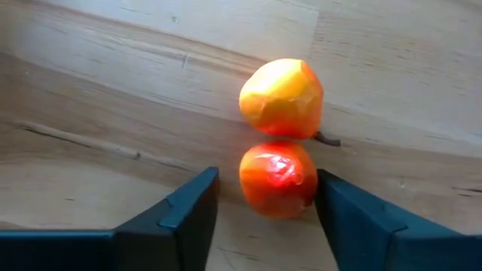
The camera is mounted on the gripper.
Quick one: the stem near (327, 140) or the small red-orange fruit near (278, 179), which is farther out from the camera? the stem
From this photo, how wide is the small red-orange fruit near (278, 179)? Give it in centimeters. about 2.7 centimeters
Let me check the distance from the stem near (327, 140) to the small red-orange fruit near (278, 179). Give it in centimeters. about 4.0 centimeters
